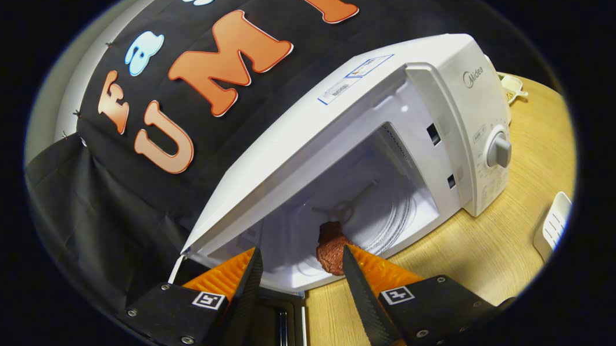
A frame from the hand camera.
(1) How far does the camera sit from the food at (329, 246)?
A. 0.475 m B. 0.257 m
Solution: B
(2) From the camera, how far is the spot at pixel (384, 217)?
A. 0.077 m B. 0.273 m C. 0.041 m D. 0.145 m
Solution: B
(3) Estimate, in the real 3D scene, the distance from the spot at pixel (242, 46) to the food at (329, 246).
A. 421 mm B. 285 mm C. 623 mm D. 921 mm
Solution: C
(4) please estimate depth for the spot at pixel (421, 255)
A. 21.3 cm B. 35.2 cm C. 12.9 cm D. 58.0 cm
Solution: A
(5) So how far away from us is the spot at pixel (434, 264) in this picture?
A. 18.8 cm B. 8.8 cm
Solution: A
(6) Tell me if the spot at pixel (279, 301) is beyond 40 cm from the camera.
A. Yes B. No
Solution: B
